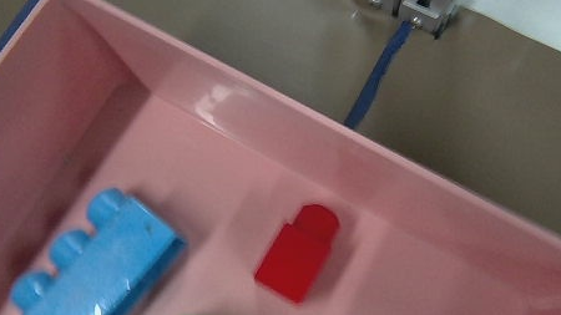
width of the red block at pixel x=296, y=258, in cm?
3.0 centimeters
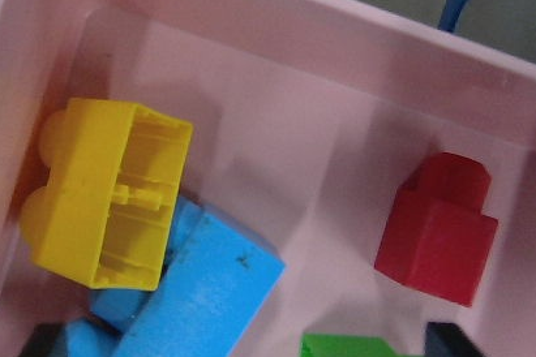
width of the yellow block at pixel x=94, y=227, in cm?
4.8 centimeters
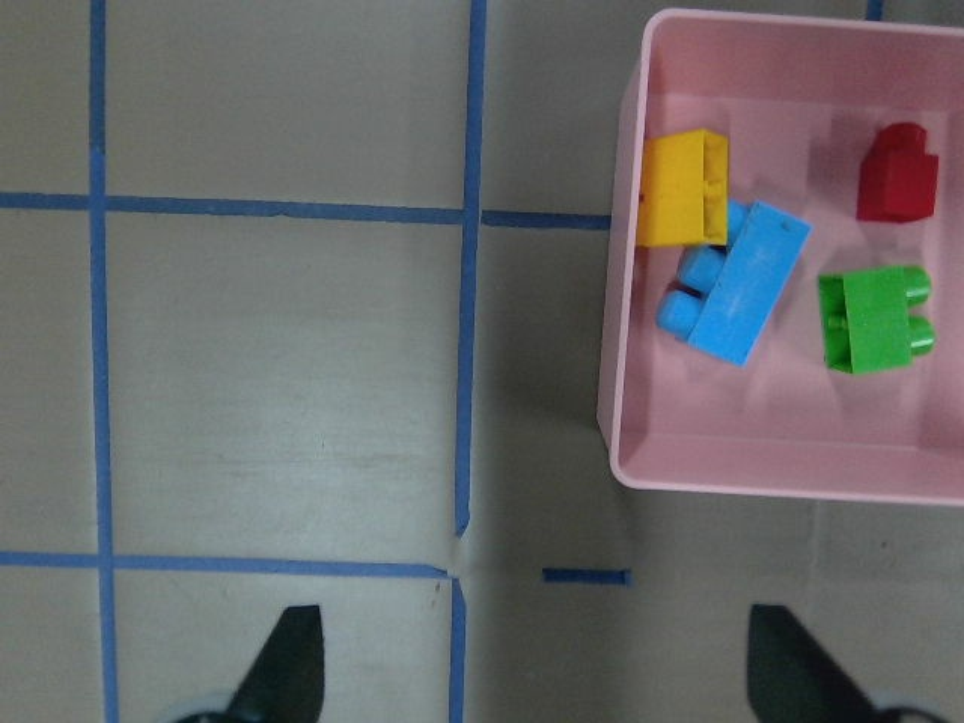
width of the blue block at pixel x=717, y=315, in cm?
6.2 centimeters
